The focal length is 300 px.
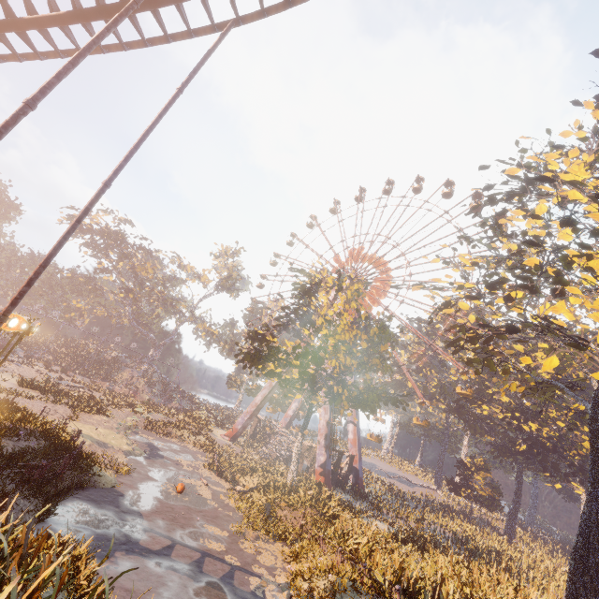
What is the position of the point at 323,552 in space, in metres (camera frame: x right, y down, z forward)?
(1.10, 11.67, 13.80)

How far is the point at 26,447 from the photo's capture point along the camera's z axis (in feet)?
41.6

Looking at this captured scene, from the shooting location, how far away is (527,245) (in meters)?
15.4

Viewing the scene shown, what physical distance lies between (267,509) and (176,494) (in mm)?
5866

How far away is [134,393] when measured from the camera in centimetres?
4259

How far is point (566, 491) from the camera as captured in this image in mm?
56156

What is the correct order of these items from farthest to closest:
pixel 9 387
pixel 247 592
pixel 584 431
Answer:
pixel 584 431 → pixel 9 387 → pixel 247 592

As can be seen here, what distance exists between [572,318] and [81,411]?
1322 inches

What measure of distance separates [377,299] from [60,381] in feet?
131

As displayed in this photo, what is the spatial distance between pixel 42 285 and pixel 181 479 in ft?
262

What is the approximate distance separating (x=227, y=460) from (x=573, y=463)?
3700cm

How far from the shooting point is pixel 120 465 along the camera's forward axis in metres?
17.1

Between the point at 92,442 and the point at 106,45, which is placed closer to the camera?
the point at 106,45

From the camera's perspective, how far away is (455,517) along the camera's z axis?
3953cm

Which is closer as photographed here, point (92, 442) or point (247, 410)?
point (92, 442)

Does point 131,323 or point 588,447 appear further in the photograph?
point 131,323

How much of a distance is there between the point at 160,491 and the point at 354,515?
13.9 metres

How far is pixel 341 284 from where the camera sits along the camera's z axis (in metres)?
27.3

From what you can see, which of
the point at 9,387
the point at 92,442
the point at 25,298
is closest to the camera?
the point at 92,442

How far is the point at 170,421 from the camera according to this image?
1374 inches

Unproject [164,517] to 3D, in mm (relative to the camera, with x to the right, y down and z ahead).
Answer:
(-6036, 9712, 13367)

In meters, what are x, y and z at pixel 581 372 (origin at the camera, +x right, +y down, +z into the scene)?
(38.36, 9.99, 40.72)

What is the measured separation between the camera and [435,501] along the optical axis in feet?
150
